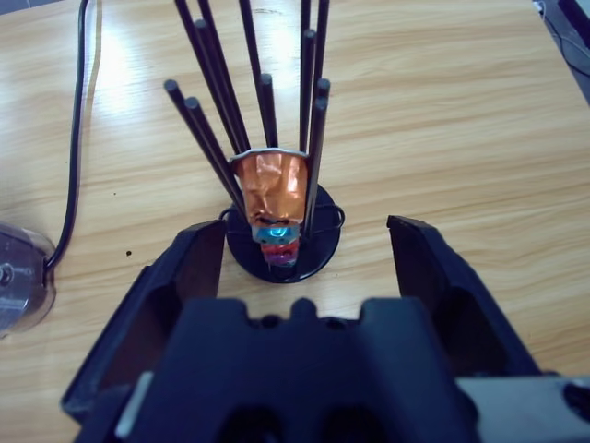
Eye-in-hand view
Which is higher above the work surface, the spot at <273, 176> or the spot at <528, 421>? The spot at <528, 421>.
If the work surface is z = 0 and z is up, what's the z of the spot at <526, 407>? 8.4 inches.
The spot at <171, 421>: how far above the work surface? 8.5 inches.
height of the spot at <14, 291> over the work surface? 1.6 inches.
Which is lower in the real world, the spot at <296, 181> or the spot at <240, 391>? The spot at <296, 181>.
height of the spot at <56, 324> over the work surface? 0.0 inches.
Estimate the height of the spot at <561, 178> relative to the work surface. 0.0 inches.
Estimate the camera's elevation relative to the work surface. 10.3 inches.
